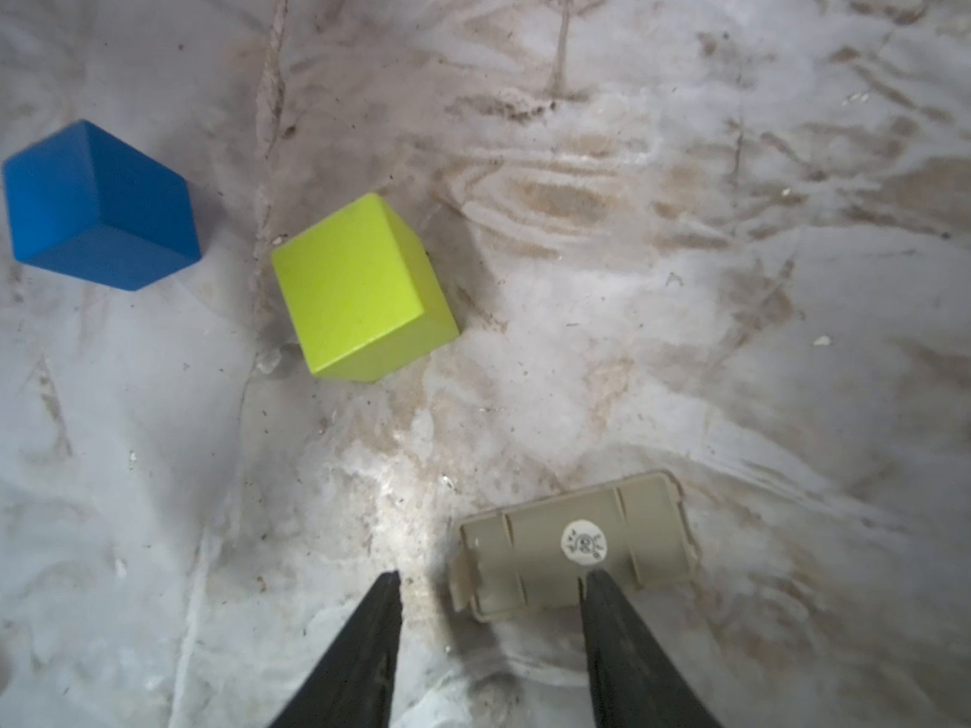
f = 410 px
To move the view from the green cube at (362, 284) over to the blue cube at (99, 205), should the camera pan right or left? left
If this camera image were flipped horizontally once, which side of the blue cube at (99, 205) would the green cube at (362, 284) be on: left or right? left
